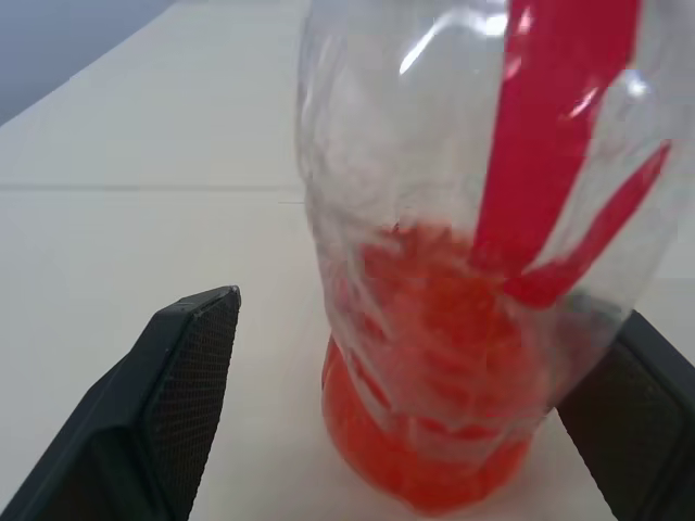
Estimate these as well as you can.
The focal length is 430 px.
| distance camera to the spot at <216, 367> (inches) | 3.2 |
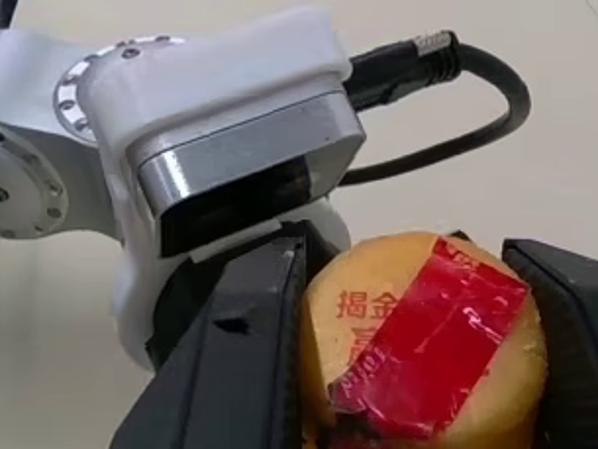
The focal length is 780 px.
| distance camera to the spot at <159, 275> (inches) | 7.1 |
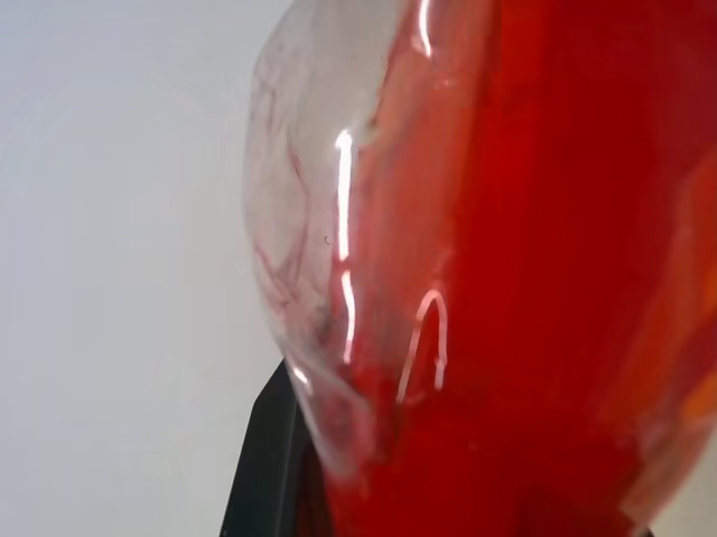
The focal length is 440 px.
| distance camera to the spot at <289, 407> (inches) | 2.8 |
